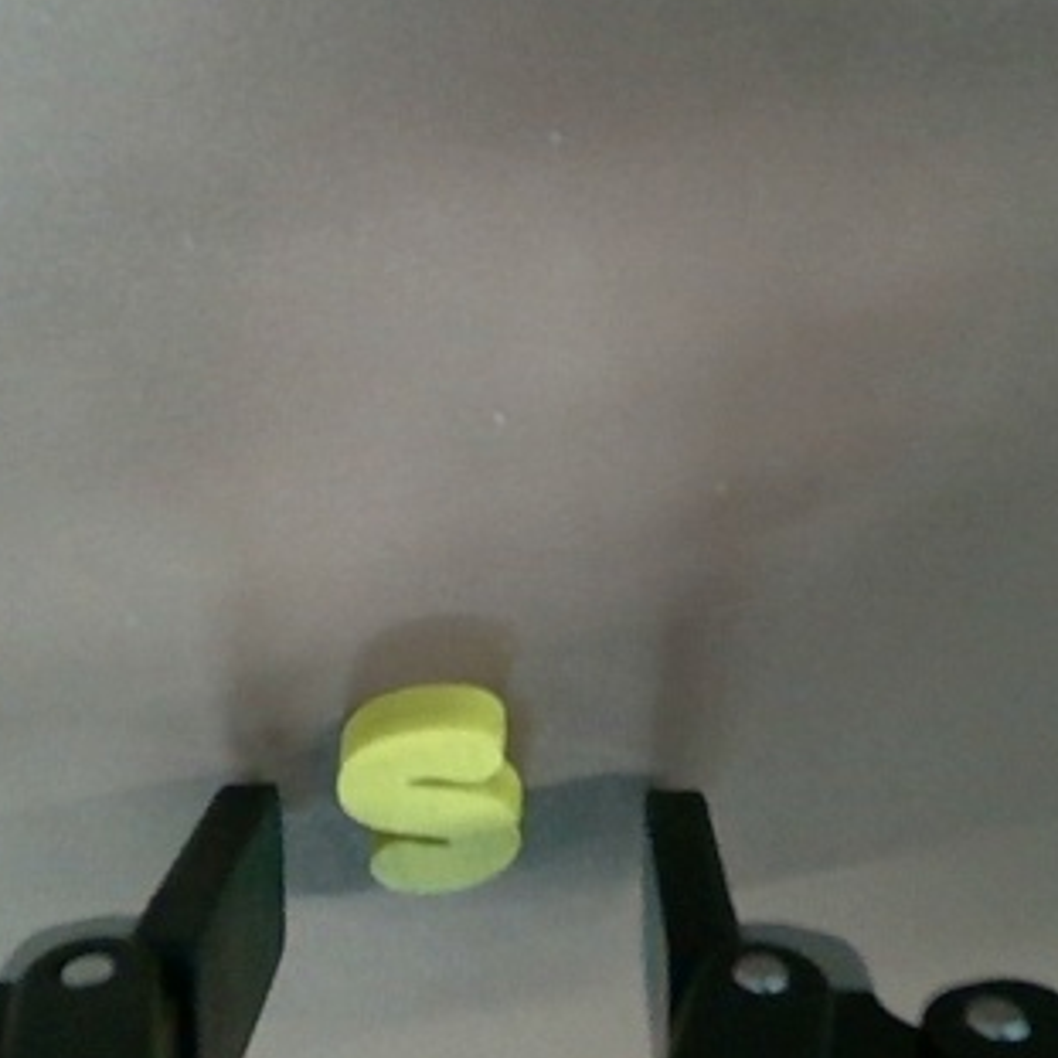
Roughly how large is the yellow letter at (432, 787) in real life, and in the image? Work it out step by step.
Real size: about 2.0 cm
Edges: (344, 807), (510, 771)
Size in pixels = sqrt((510 - 344)^2 + (807 - 771)^2) = 170 px
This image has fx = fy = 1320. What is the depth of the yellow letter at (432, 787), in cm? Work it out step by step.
Depth = focal length * real size / size in pixels = 1320 * 2.0 / 170 = 15.5 cm
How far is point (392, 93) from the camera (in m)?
0.127
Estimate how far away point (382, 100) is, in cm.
12.7
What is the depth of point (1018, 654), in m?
0.155
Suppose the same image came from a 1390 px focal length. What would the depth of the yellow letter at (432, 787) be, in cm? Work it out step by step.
Depth = focal length * real size / size in pixels = 1390 * 2.0 / 170 = 16.4 cm
